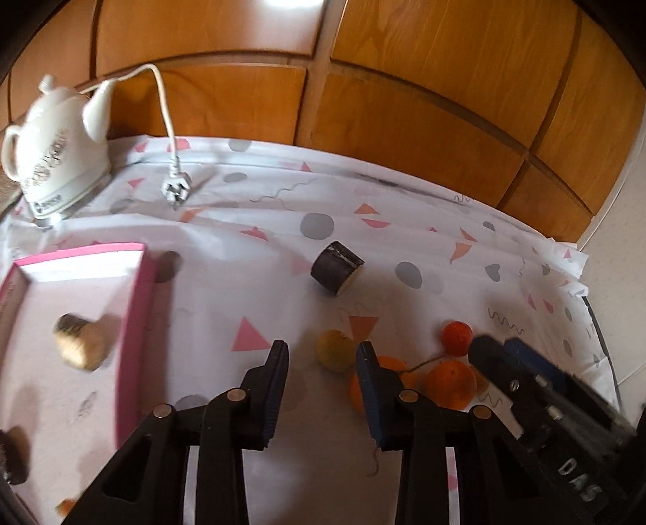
Operator: Guess how far the spot at pixel [330, 405] is from the lens. A rough figure will do.
Robot: approx. 13 centimetres
Operator: How much extra distance from the camera does the spot at pixel [396, 334] have compared with the spot at pixel [340, 472]? A rough figure will do.
Robot: approx. 8 centimetres
Operator: Next, the distance between the spot at pixel [396, 334] and the spot at pixel [330, 405]. A rough figure will do.
Robot: approx. 8 centimetres
Operator: So how far away from us is the spot at pixel [147, 330] in this picture? A rough figure will do.
Robot: approx. 13 centimetres
Operator: Depth reading at the spot at pixel [238, 119]? A rough figure will do.
Robot: approx. 29 centimetres
